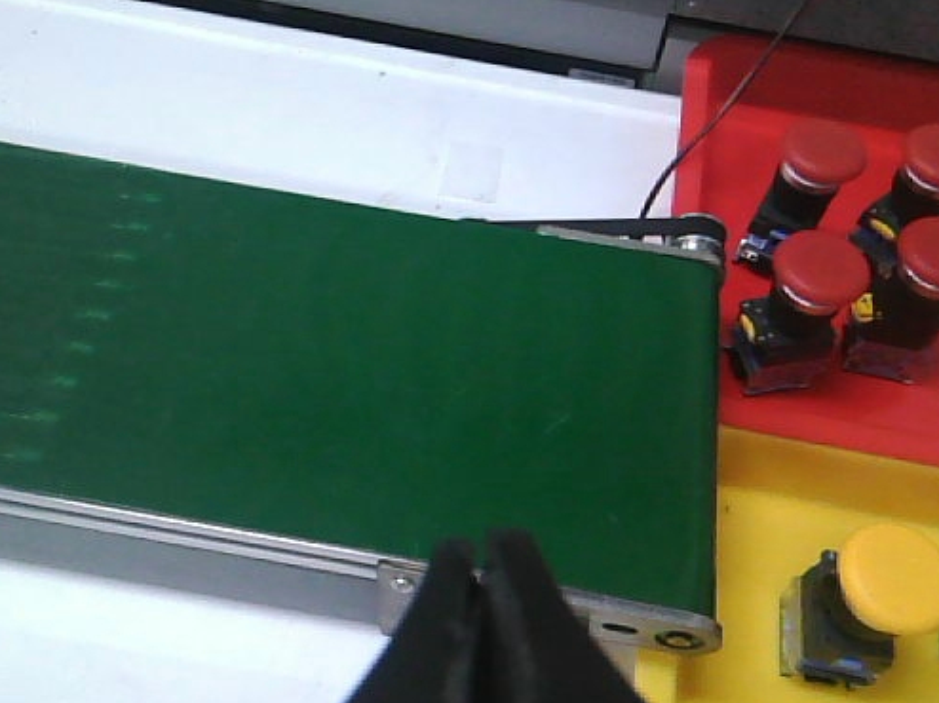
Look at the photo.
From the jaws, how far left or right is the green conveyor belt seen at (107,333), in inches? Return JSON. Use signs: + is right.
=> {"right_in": -5.4}
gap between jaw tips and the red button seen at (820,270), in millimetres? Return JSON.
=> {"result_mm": 295}
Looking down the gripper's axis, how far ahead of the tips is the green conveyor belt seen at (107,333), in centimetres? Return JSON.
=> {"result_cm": 22.4}
